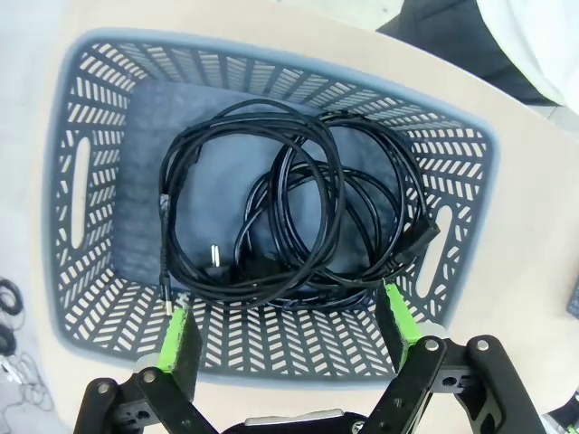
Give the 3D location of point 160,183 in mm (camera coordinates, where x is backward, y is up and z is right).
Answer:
(-275, 34, -115)

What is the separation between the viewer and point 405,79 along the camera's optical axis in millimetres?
307

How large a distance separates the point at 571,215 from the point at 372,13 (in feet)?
3.16

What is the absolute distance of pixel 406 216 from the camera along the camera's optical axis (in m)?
0.31

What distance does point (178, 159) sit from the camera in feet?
0.90

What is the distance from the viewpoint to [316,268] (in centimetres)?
27.5

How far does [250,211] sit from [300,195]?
0.05 meters

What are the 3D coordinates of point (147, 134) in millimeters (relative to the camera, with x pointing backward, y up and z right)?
(-278, 81, -133)

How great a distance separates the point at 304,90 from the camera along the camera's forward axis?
0.767 ft

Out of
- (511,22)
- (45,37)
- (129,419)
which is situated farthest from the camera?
(511,22)

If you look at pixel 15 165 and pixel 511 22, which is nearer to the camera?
pixel 15 165

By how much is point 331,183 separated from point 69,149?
0.22 meters

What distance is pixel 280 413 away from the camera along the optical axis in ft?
1.28

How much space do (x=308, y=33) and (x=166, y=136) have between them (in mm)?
168

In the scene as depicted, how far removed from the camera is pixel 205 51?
0.17 meters

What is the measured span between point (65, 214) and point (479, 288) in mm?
471

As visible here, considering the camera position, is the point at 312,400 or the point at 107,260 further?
the point at 312,400

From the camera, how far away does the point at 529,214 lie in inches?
14.99

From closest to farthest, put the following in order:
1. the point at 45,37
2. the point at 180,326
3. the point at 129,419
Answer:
the point at 129,419, the point at 180,326, the point at 45,37

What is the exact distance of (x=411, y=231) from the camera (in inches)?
11.51

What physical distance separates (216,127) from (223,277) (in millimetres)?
135

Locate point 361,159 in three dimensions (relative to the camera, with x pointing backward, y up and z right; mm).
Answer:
(-316, 62, 70)

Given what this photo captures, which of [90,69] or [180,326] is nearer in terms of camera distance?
[180,326]
